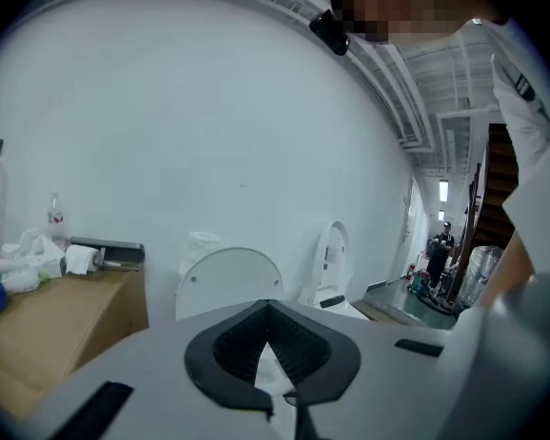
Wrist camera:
Q: Give an estimate of the distance between point <367, 184> and point <163, 180>. (Unit: centimeters) Answer in JSON.
A: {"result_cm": 155.9}
Q: I'd like the distance from the camera to point <324, 293>. (Unit: centimeters) Answer in JSON.
A: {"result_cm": 85.5}
Q: Work out how far point <324, 293> is from point <207, 143>. (Unit: centimeters) Answer in JSON.
A: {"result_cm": 107.6}
Q: Tell me by how much point <342, 189> is farther from the camera than point <183, 186>. (Unit: centimeters) Answer in JSON.
A: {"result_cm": 49.5}
Q: quick q: point <302, 143> farther from cam than point <163, 180>? Answer in JSON.
A: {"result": true}
Q: How much distance separates the camera from point <367, 184>? (Unit: centimeters) Answer in JSON.
A: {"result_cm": 124.8}
Q: need distance point <302, 143> to point <342, 189>
(Unit: centimeters) Answer in JSON.
A: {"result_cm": 47.4}
Q: Report the depth value at point <207, 143>. (Unit: centimeters) Answer in JSON.
A: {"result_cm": 58.0}
